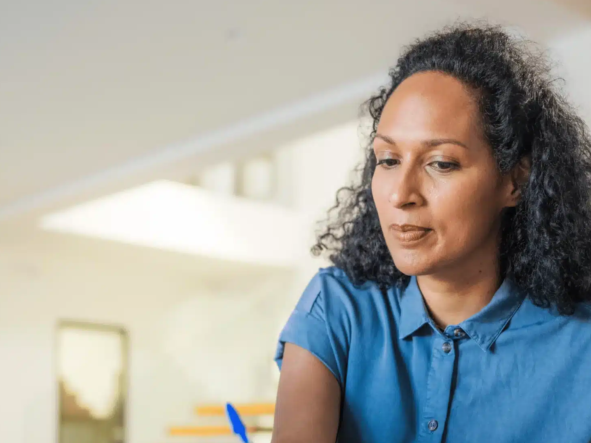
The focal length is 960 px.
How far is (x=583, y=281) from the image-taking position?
127 centimetres

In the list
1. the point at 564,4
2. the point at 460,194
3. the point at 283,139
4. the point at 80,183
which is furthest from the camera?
the point at 80,183

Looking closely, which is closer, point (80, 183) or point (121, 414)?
point (80, 183)

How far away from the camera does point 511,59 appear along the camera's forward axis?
134 centimetres

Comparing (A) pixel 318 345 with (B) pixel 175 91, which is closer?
(A) pixel 318 345

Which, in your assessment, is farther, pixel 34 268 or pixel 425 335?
pixel 34 268

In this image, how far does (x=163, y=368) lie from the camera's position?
9836 millimetres

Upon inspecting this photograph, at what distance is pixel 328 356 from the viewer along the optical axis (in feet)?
4.04

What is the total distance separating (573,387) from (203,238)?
794 centimetres

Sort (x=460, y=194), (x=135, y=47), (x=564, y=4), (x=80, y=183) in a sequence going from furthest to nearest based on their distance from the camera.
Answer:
(x=80, y=183), (x=135, y=47), (x=564, y=4), (x=460, y=194)

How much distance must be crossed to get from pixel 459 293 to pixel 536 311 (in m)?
0.10

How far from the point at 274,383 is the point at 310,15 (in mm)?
6556

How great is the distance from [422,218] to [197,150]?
4.75 meters

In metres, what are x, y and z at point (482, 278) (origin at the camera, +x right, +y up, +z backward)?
(0.25, -0.08, -1.29)

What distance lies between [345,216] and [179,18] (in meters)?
2.73

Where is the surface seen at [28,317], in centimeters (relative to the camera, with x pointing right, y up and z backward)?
(-245, -88, -882)

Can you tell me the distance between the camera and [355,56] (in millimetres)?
4501

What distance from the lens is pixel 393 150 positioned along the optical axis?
1229 mm

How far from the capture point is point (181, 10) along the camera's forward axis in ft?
13.1

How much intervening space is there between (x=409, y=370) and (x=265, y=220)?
337 inches

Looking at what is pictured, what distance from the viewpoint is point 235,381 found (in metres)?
10.2

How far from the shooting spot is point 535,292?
126 centimetres

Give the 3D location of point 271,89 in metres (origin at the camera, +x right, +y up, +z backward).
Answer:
(-0.12, 0.68, -4.96)
